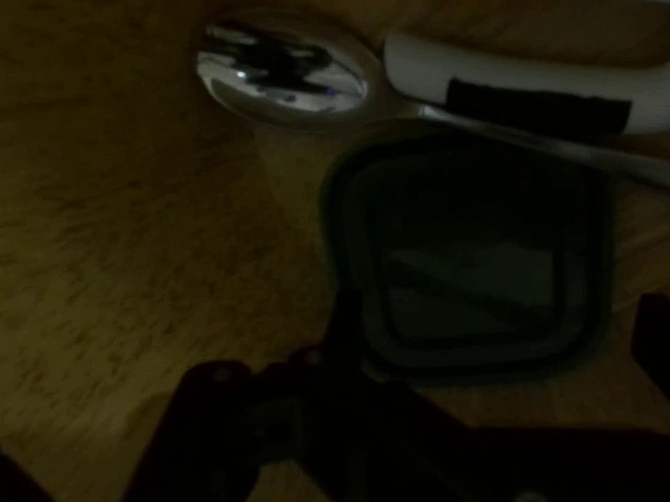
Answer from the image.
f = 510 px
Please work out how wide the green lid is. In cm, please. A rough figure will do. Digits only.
9
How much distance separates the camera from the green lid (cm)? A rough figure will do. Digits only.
17
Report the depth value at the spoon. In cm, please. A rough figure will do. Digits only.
15
